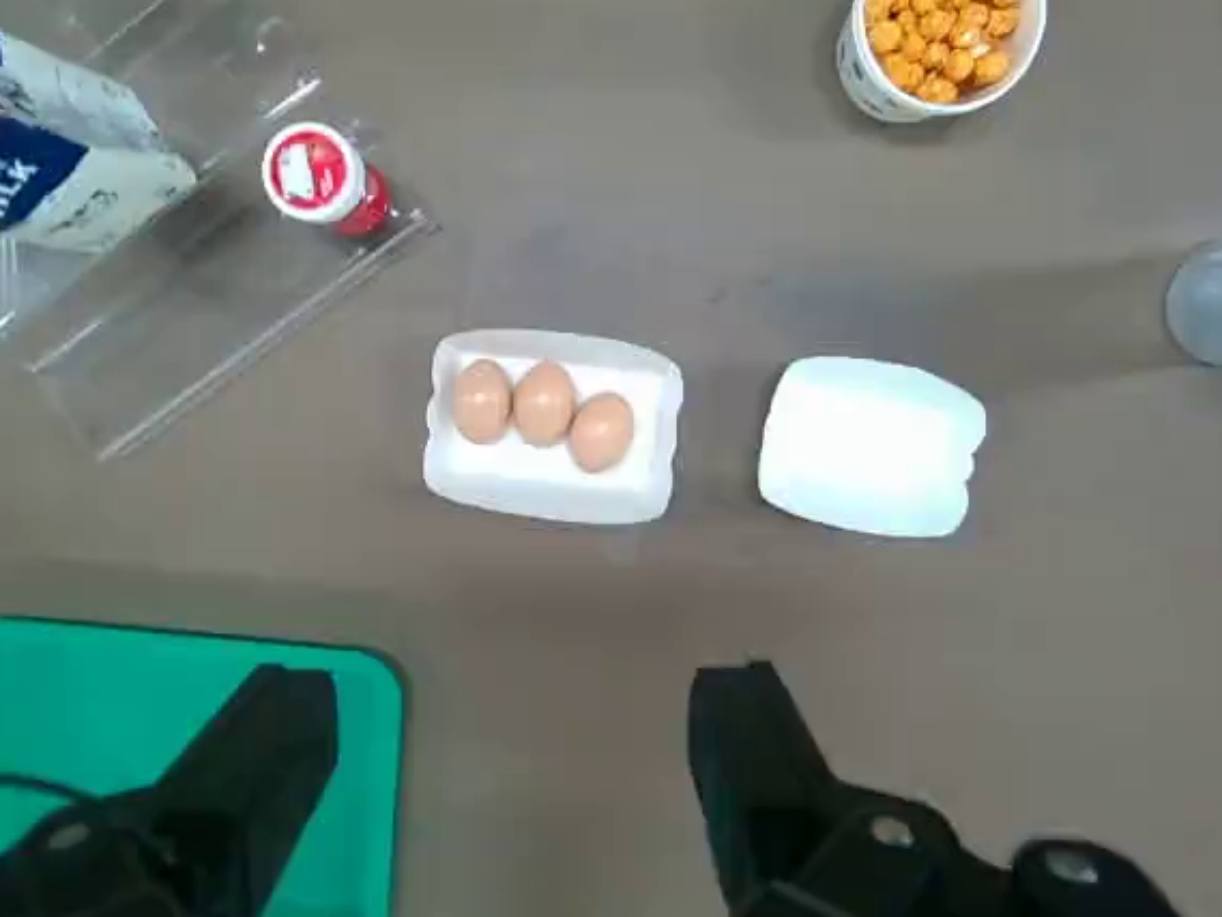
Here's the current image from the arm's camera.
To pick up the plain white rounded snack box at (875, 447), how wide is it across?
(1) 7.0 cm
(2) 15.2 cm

2

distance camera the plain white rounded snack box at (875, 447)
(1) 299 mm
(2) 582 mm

2

